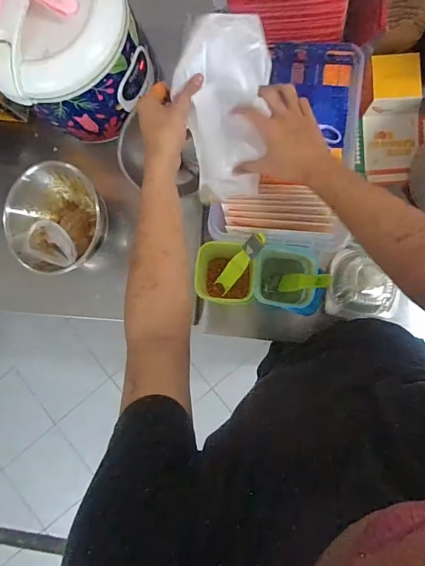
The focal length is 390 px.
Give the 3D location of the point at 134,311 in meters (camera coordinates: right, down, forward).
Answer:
(-0.094, 0.033, 0.478)

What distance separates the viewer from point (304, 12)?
603mm

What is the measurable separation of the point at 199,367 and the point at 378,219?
1173mm

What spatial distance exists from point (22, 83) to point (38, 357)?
54.22 inches

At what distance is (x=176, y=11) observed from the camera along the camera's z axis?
1036mm

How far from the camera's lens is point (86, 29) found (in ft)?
1.943

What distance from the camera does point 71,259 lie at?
693 millimetres

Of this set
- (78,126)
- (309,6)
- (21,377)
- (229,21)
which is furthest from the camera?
(21,377)

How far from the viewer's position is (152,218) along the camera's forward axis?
505 millimetres

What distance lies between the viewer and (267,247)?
0.653 metres

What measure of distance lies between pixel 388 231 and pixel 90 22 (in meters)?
0.533

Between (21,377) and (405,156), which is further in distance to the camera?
(21,377)

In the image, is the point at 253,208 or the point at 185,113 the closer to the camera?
the point at 185,113

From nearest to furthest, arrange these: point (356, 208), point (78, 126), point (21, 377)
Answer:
1. point (356, 208)
2. point (78, 126)
3. point (21, 377)

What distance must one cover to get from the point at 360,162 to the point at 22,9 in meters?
0.623

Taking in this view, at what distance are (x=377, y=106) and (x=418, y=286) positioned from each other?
0.475 meters

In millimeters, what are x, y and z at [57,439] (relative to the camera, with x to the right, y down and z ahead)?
(-669, 678, 1736)

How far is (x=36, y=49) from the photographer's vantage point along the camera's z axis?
58.2 cm

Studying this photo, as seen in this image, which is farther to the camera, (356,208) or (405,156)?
(405,156)

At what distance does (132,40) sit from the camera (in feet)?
2.044

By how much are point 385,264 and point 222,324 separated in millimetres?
567

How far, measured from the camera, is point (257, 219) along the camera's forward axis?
0.638m

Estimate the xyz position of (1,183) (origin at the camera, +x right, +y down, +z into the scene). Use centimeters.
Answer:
(-47.9, -22.8, 90.6)
